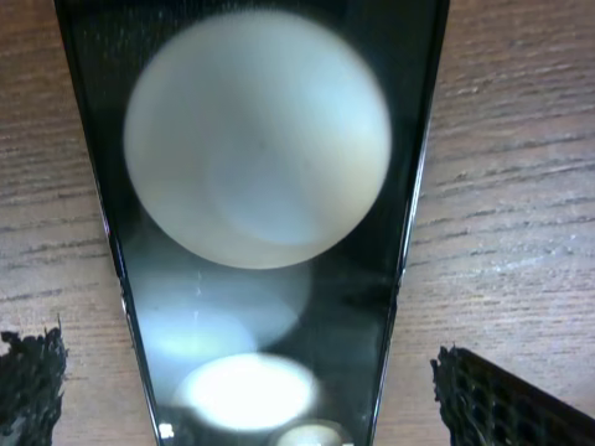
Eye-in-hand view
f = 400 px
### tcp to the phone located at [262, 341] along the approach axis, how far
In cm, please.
1.9 cm from the fingertips.

